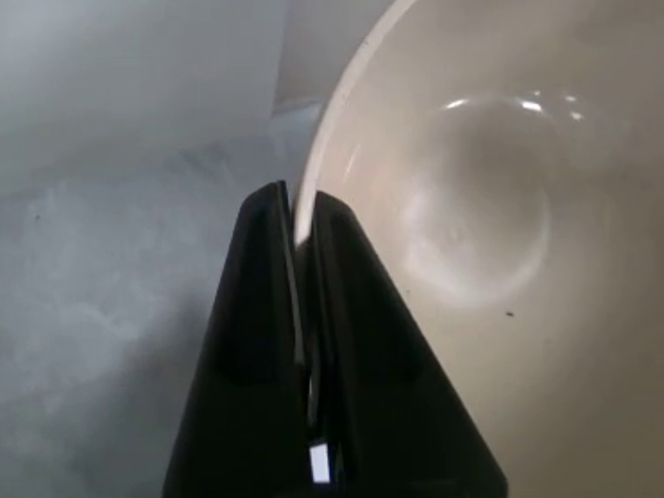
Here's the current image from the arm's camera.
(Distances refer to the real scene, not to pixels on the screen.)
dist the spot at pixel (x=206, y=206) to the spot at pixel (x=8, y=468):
0.40 meters
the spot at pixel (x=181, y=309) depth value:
0.72 meters
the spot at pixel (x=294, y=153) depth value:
0.76 meters
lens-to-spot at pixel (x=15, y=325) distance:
0.68 meters
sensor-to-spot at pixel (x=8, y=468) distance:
0.67 meters
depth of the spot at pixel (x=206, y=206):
0.73 meters
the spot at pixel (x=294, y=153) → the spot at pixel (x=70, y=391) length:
0.41 meters
